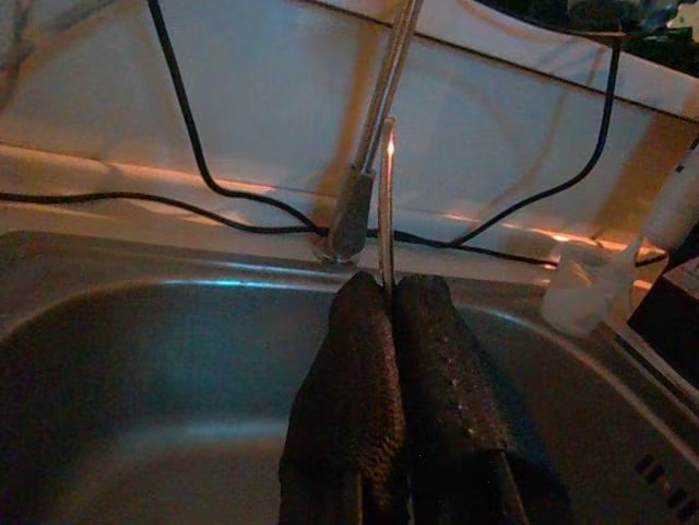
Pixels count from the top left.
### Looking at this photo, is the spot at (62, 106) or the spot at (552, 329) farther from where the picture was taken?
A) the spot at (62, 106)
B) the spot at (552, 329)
B)

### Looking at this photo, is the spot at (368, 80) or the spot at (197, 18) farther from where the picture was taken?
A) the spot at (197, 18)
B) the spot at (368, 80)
B)

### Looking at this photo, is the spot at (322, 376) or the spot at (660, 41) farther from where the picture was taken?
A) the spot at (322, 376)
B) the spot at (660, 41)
B)

